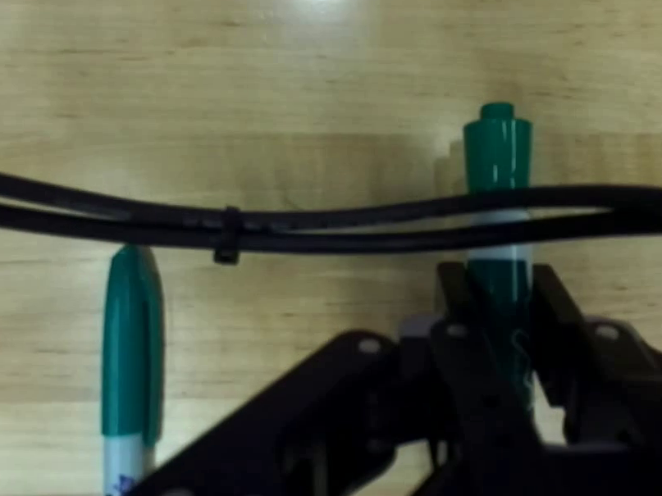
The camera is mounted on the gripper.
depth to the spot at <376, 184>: 18 cm
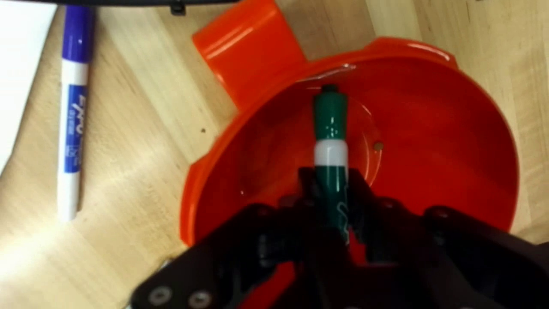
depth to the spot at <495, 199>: 14 cm
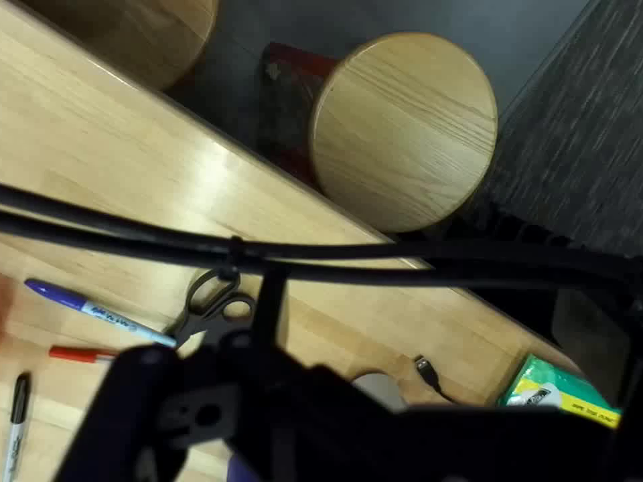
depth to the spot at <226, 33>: 137 cm
